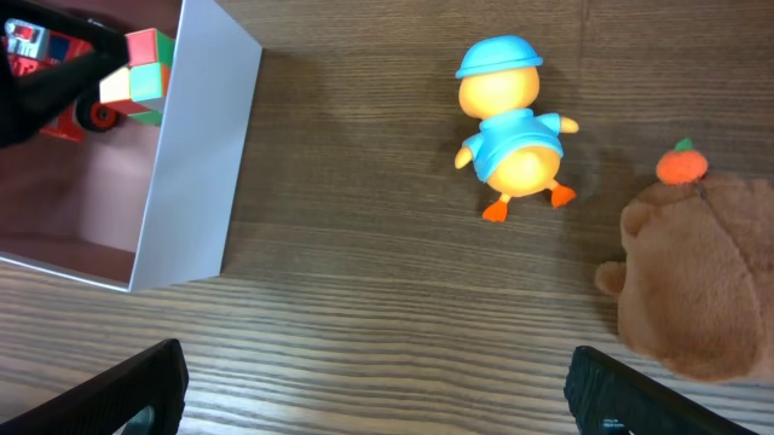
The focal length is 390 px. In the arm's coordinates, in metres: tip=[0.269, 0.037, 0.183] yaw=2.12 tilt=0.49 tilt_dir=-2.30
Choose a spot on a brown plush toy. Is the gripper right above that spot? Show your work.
Brown plush toy: pixel (692, 283)
Going straight down, the gripper lands at: (424, 274)
Offset right in the picture ~ 0.138 m
Offset up in the picture ~ 0.007 m, ignoring height (the point only appears below the landing spot because of the viewpoint)
Picture right, in the arm's axes = (cos(yaw), sin(yaw)) = (cos(2.12), sin(2.12)) = (-0.522, 0.853)
Picture up, in the arm's axes = (-sin(yaw), cos(yaw)) = (-0.853, -0.522)
Move = offset right * picture right + offset up * picture up = 0.138 * (-0.522, 0.853) + 0.007 * (-0.853, -0.522) = (-0.078, 0.114) m
Goal = tip + move = (0.269, 0.037) + (-0.078, 0.114) = (0.191, 0.151) m
Distance to move = sqrt((-0.078)**2 + 0.114**2) = 0.138 m
Lined up (within 0.02 m)? 0.138 >= 0.02, so no
